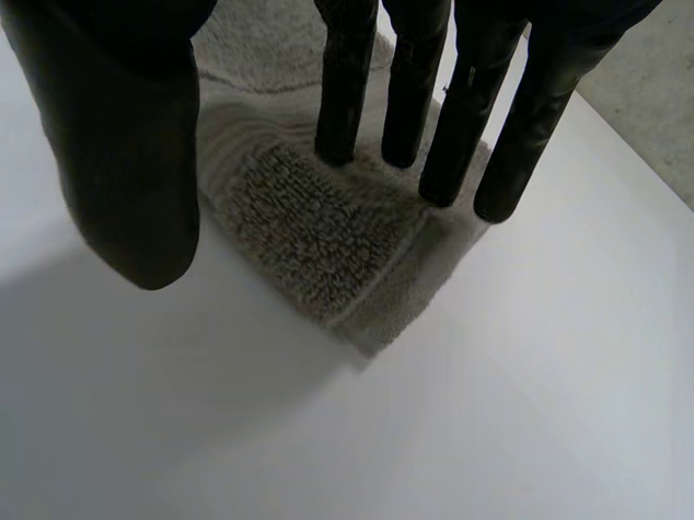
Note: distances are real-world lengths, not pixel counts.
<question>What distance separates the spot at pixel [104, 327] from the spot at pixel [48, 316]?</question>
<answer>1.4 cm</answer>
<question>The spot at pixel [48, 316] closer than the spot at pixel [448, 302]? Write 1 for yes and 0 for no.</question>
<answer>1</answer>
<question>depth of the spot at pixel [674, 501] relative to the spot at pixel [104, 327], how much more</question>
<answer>8.8 cm</answer>
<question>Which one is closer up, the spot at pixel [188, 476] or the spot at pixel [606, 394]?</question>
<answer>the spot at pixel [188, 476]</answer>
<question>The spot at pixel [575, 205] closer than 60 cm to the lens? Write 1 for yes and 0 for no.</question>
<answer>1</answer>
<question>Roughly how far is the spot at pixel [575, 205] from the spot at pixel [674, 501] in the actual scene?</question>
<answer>20.6 cm</answer>
